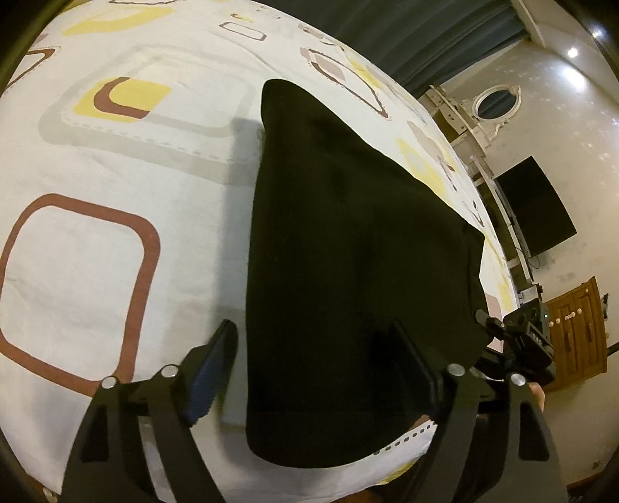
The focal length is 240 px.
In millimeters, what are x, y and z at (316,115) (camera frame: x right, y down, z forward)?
(4, -113, 165)

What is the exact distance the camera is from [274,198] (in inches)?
4.76

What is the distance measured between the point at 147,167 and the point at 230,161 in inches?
2.45

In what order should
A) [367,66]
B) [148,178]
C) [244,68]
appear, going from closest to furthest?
[148,178] → [244,68] → [367,66]

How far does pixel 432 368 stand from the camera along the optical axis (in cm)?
7.1

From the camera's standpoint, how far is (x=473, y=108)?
1.895 meters

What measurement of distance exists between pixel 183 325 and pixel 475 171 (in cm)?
250.2

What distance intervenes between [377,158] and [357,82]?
484 mm

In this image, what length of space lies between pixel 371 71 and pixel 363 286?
43.16 inches

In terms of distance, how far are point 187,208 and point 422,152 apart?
588mm

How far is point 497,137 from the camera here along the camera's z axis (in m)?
1.692

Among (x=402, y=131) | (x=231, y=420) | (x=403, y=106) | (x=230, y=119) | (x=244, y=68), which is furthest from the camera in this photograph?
(x=403, y=106)

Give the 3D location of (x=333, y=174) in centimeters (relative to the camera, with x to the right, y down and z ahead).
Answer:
(1.5, -5.6, 15.6)

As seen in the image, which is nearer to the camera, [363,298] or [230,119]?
[363,298]

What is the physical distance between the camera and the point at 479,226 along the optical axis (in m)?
0.598

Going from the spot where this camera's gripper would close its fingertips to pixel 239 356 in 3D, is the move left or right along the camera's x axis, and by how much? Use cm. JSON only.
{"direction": "left", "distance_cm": 3.6}

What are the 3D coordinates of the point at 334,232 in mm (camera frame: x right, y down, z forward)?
(12, -13, 127)

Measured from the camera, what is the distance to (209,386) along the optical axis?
71mm

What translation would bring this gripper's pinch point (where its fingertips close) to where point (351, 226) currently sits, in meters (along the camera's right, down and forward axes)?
(0.025, -0.053, 0.014)

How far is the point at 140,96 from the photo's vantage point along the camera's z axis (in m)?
0.126

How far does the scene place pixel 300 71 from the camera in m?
0.317

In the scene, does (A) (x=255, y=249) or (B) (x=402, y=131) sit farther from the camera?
(B) (x=402, y=131)

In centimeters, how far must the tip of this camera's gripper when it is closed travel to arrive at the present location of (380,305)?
4.2

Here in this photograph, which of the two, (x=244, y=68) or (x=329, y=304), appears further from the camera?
(x=244, y=68)

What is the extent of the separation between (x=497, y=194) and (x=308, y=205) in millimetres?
2219

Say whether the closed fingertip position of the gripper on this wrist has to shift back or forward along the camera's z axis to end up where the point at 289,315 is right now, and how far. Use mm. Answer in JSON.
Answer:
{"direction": "back", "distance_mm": 31}

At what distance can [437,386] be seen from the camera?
0.203ft
